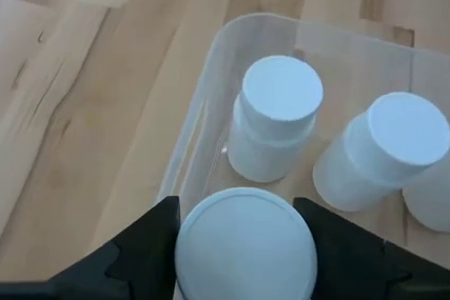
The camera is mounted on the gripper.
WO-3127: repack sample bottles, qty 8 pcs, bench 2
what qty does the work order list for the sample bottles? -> 8 pcs
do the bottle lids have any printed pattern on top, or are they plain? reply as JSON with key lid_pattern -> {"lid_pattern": "plain"}
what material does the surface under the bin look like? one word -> Wood
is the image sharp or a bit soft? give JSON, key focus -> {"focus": "a bit soft"}
